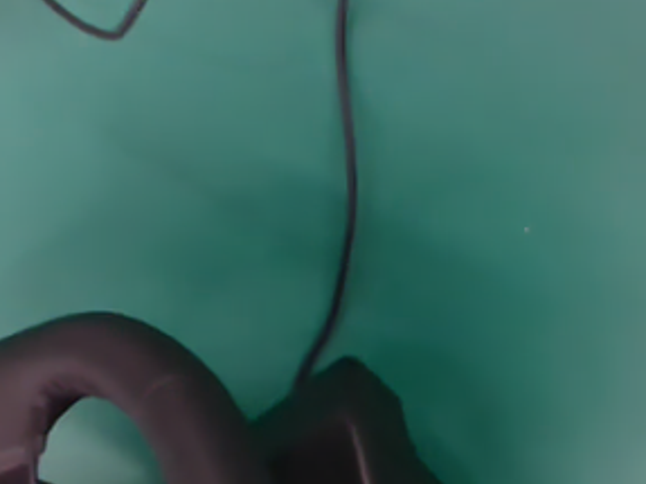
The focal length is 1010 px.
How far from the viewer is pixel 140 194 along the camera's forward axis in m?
0.457

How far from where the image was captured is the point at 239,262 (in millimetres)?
454

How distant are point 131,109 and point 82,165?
0.121ft

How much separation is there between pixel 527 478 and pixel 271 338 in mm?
129

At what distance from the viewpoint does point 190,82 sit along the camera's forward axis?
0.439m

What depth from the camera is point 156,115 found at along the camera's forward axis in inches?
17.56

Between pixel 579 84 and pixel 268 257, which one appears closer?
pixel 579 84

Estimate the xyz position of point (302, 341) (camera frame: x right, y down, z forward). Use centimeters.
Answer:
(-0.9, 4.5, 45.6)

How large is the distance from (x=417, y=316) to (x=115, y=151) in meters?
0.153

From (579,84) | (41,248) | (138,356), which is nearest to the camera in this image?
(138,356)

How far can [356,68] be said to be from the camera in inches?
16.58

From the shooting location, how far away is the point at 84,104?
45.2 centimetres

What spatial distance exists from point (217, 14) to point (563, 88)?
0.144 m

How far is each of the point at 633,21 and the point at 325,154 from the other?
13.0 centimetres

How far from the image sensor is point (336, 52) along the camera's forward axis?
42.1 cm

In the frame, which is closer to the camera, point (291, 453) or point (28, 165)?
point (291, 453)

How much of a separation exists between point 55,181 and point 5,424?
0.485 ft

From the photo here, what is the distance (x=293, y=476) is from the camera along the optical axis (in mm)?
362

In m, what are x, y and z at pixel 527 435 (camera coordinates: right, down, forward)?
(0.089, 0.084, 0.444)

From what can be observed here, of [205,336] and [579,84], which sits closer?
[579,84]

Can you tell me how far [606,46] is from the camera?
39.7cm

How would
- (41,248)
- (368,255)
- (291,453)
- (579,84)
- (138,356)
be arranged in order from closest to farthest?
1. (138,356)
2. (291,453)
3. (579,84)
4. (368,255)
5. (41,248)

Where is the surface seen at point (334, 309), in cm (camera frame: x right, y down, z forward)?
(0.5, 3.0, 44.7)
